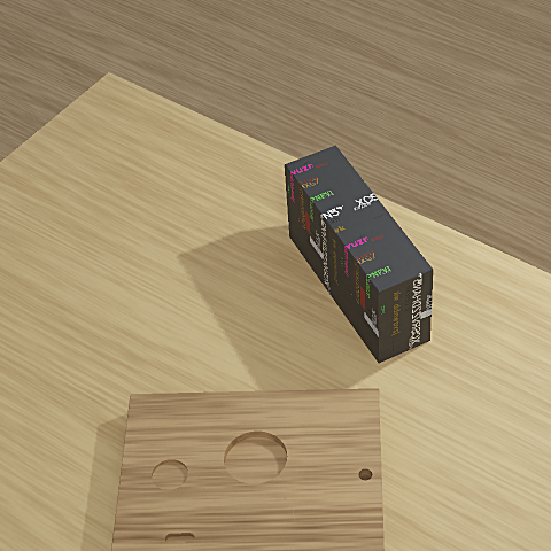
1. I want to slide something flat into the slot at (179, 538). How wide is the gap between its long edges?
1 centimetre.
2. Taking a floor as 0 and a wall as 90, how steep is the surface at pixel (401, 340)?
90 deg.
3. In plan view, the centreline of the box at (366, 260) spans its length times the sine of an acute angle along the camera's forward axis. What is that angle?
64 deg.
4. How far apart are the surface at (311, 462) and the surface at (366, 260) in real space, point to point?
17 centimetres.
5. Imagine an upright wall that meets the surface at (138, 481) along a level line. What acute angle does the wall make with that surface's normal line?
0 deg.
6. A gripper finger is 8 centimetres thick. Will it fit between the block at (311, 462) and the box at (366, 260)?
No.
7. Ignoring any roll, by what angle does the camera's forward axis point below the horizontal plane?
48 deg.
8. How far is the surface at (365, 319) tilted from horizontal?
90 deg.
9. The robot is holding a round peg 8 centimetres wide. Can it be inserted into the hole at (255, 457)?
No.
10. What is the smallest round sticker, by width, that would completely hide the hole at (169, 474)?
3 centimetres.
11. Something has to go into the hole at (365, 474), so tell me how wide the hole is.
1 centimetre.
